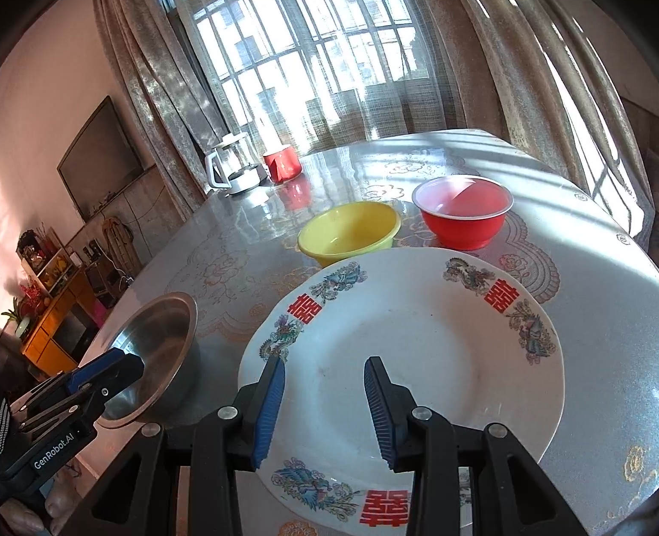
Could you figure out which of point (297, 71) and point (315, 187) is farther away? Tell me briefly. It would be point (297, 71).
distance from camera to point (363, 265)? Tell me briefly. Roughly 8.3 inches from the viewpoint.
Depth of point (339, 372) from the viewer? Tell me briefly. That's 6.7 inches.
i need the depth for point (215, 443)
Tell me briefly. Around 2.2 inches.
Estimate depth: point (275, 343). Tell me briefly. Its depth is about 6.9 inches.
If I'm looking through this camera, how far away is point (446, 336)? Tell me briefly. Around 6.6 inches.
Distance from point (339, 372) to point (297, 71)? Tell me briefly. The distance is about 48.1 inches.
